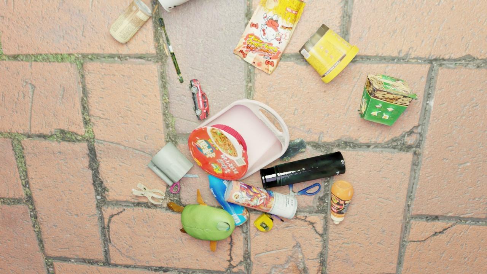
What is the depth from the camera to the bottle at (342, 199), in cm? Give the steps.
Edge pixels: (341, 180), (339, 223)
True size across the line of sight ~ 13.5 cm
Size in the image = sqrt((341 - 339)**2 + (223 - 180)**2) = 43 px
Focal length ~ 350 px
Distance = focal length * true size / size in the image = 350 * 13.5 / 43 = 109.9 cm
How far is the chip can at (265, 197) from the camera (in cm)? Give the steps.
Edge pixels: (226, 188), (297, 208)
True size across the line of sight ~ 22.4 cm
Size in the image = sqrt((297 - 226)**2 + (208 - 188)**2) = 74 px
Distance = focal length * true size / size in the image = 350 * 22.4 / 74 = 105.9 cm
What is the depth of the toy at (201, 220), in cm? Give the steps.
Edge pixels: (171, 201), (221, 240)
True size across the line of sight ~ 20.0 cm
Size in the image = sqrt((221 - 171)**2 + (240 - 201)**2) = 63 px
Distance = focal length * true size / size in the image = 350 * 20.0 / 63 = 111.1 cm
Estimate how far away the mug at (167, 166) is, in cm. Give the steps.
Edge pixels: (158, 151), (183, 177)
True size across the line of sight ~ 11.0 cm
Size in the image = sqrt((183 - 158)**2 + (177 - 151)**2) = 36 px
Distance = focal length * true size / size in the image = 350 * 11.0 / 36 = 106.9 cm
